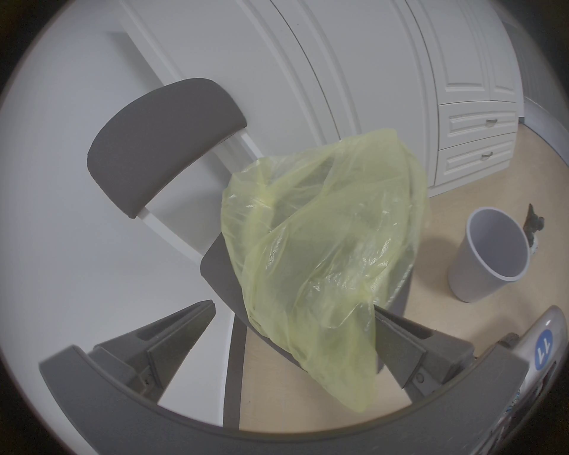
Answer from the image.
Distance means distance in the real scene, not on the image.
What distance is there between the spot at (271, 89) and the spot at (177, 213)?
52.9 cm.
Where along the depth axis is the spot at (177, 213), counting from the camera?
51.3 cm.
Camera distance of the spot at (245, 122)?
38.7 cm.
